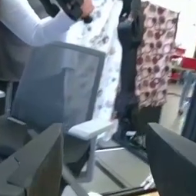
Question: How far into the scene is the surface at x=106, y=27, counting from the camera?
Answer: It's about 224 centimetres away.

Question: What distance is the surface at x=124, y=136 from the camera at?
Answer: Looks like 84 centimetres.

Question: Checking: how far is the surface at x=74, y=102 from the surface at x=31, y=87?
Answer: About 28 centimetres apart.

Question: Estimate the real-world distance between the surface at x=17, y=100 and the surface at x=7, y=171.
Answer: Around 146 centimetres, point to point.

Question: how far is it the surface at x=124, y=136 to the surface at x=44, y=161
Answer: They're about 79 centimetres apart.

